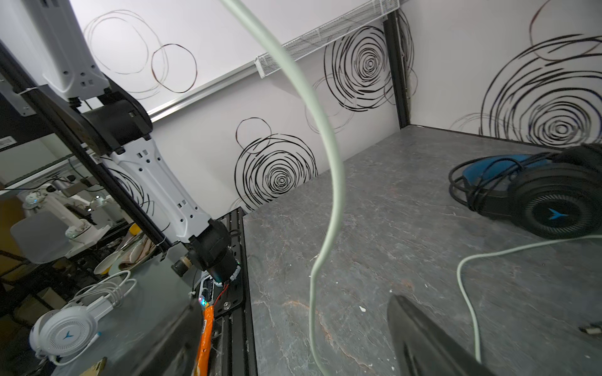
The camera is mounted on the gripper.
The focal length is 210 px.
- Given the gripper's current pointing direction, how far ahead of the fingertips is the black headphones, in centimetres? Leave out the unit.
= 18.9
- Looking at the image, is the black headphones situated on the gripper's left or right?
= right
